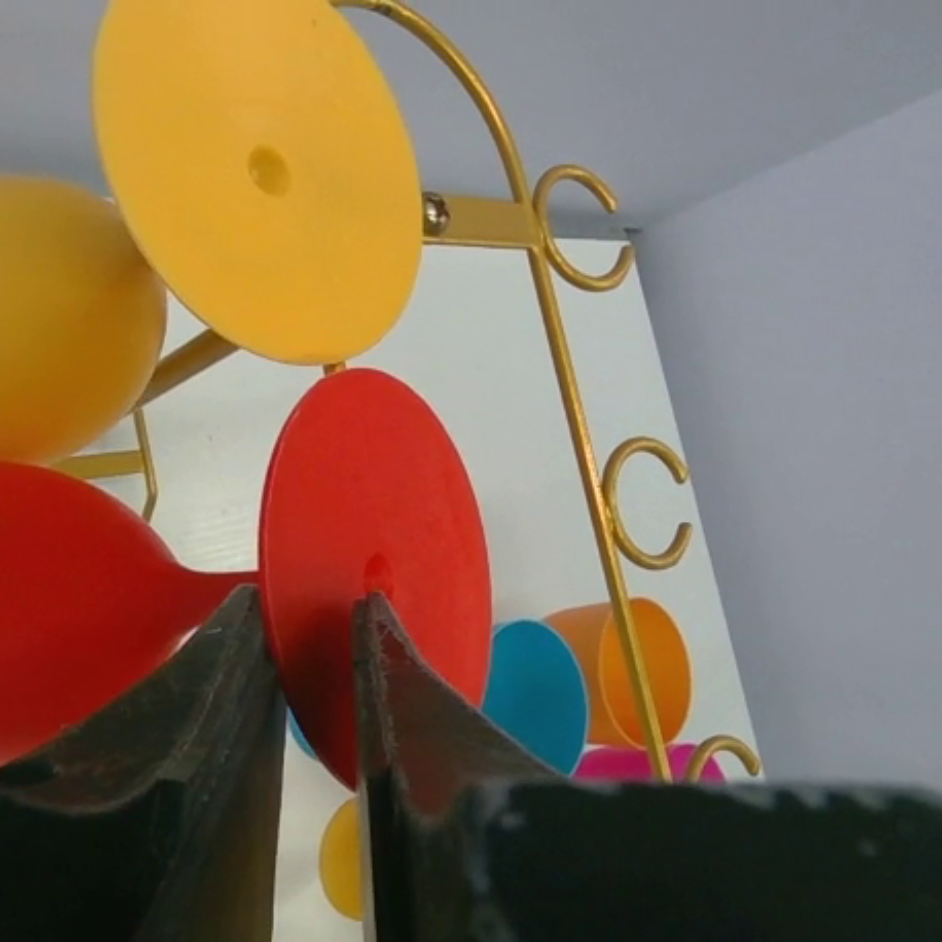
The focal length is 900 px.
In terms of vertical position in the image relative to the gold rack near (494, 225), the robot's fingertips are further down.
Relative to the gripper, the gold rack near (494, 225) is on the right.
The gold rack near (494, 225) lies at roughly 8.4 inches from the camera.
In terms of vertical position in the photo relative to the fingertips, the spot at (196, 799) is further down.
